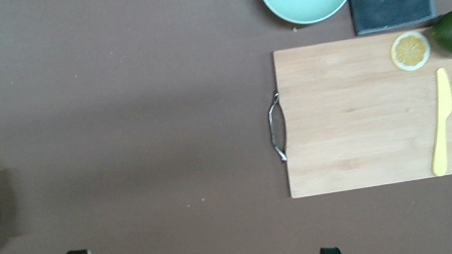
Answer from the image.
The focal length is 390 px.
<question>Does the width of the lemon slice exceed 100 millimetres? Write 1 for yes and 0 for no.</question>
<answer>0</answer>
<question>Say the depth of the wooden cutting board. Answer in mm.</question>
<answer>605</answer>
